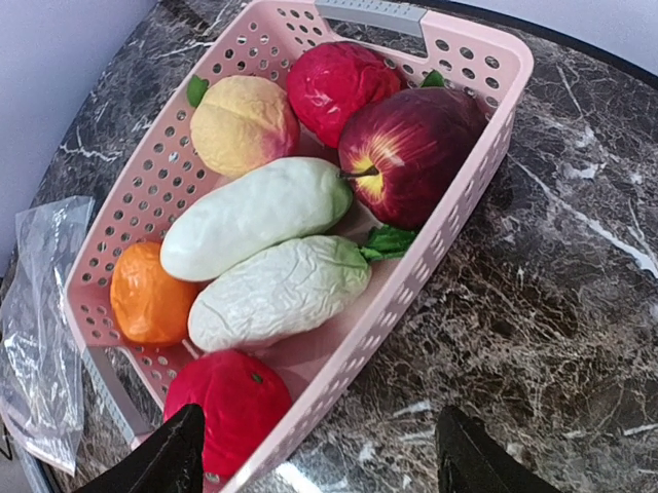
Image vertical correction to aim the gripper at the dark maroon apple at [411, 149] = Up
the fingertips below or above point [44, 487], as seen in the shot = Above
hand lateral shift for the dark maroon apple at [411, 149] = 4.0 cm right
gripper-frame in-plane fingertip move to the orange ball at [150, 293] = 11.4 cm left, then 3.4 cm down
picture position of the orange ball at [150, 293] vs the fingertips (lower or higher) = Higher
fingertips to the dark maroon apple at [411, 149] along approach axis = 9.0 cm
